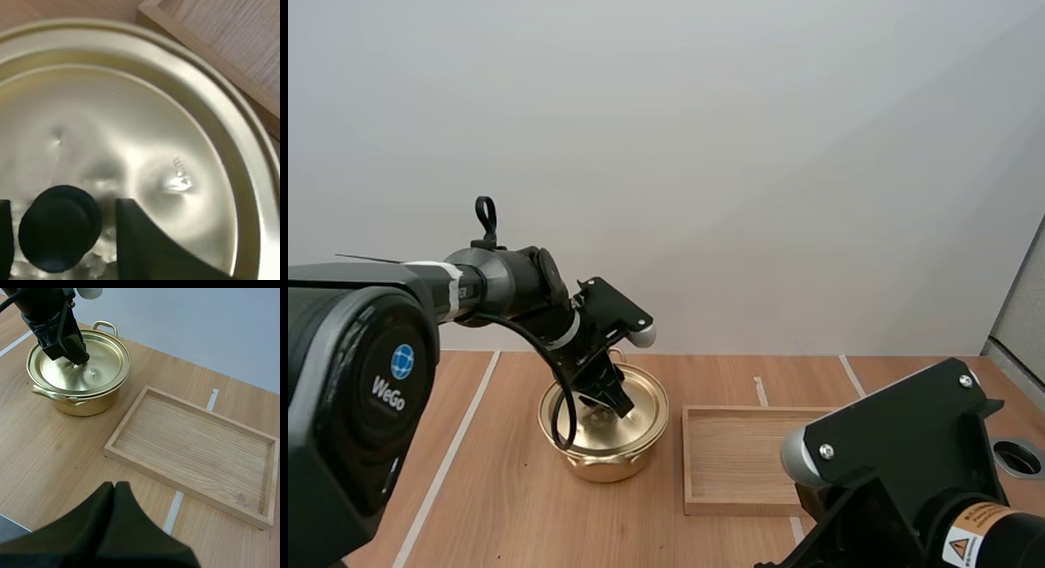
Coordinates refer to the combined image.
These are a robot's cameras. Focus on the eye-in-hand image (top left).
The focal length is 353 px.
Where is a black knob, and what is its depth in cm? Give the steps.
Location: (61, 229)
Opposite edges: (29, 261), (89, 194)
Apparent size = √((89 − 29)² + (261 − 194)²) = 90 px
Actual size ≈ 3.0 cm
Distance = focal length × actual size ÷ apparent size = 353 × 3.0 ÷ 90 = 11.8 cm
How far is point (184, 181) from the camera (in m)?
0.138
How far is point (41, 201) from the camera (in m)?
0.115
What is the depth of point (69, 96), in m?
0.149
